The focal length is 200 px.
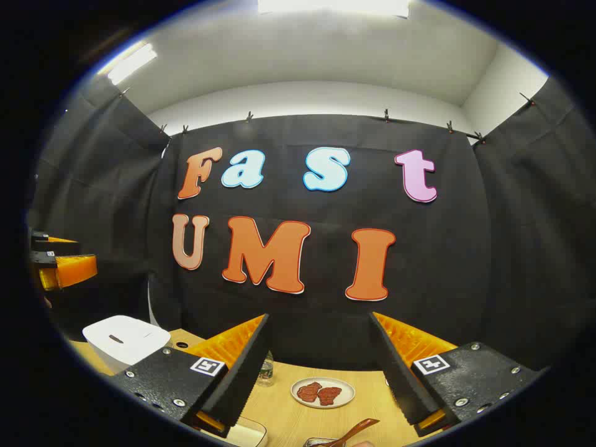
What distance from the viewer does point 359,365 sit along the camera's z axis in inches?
22.07

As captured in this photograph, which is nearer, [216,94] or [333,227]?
[333,227]

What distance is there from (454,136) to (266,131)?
3.189 feet

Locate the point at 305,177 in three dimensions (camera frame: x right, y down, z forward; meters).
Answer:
(0.029, -0.212, 0.784)

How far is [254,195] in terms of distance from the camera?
2.676 feet

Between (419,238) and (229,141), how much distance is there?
1.032 metres

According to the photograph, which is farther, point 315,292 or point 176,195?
point 176,195

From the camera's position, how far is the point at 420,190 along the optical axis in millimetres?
667

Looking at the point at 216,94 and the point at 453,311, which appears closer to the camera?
the point at 453,311

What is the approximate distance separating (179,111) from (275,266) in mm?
1998

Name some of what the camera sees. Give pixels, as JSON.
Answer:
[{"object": "rice cooker", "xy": [125, 338]}, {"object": "brown wooden spoon", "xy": [354, 429]}]

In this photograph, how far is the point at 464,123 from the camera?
95.7 centimetres

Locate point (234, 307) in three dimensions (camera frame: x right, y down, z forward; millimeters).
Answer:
(-273, 391, 735)

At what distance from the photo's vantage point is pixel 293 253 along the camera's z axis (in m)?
0.724

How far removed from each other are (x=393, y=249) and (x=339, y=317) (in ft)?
1.120

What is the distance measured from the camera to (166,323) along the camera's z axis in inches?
28.19

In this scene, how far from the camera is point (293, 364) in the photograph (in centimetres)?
62.5

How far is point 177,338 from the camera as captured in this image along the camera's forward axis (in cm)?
64.6
